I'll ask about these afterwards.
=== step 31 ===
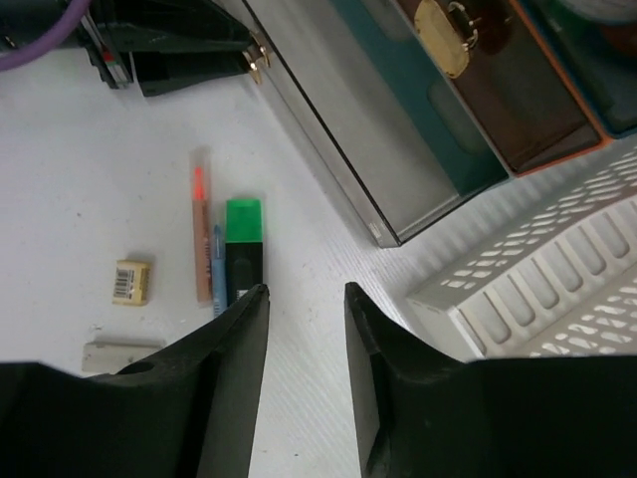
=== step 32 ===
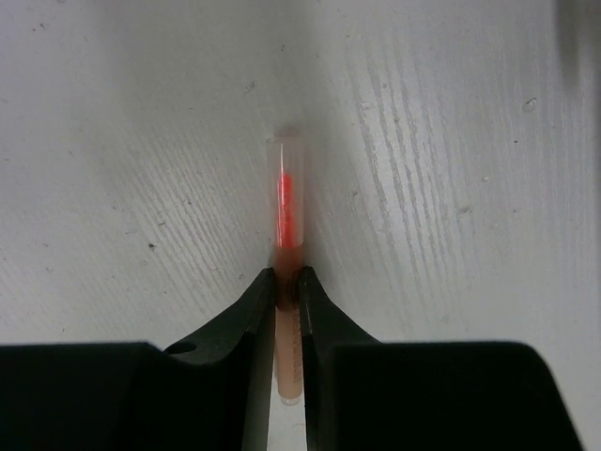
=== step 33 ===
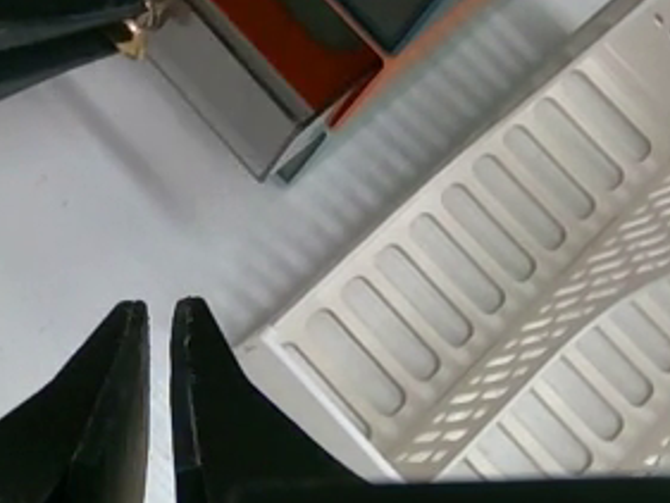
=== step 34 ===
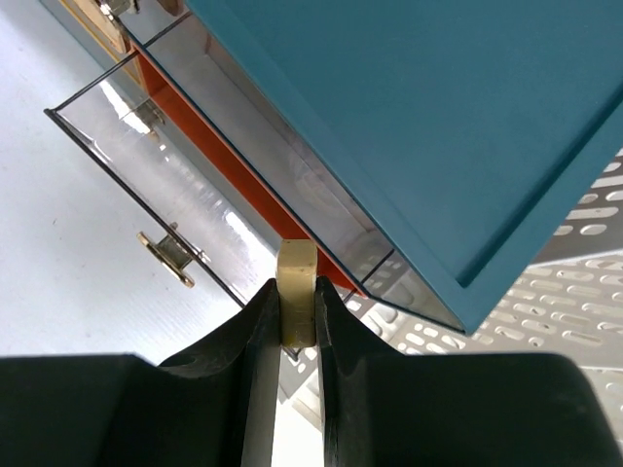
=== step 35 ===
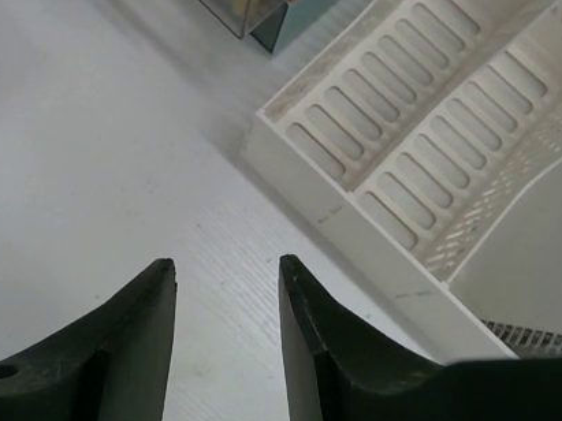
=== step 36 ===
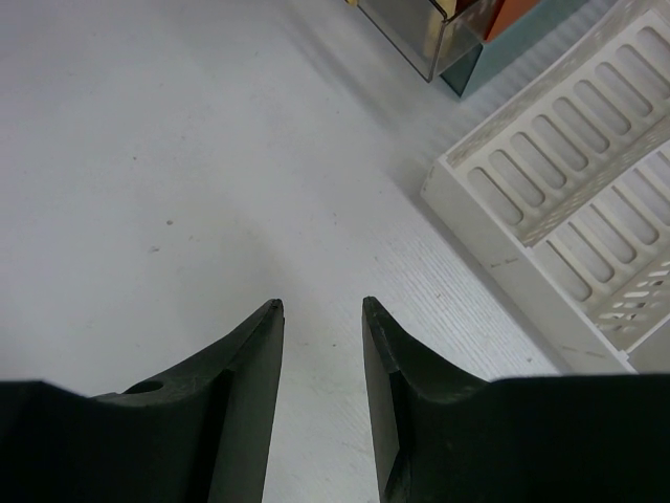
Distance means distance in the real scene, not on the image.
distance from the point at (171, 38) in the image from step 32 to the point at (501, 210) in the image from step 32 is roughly 13.0 cm
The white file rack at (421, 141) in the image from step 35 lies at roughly 45.4 cm from the camera.
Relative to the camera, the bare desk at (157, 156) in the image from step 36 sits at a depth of 37.4 cm.
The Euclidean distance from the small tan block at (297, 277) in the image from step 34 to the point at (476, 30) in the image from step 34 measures 10.0 cm.
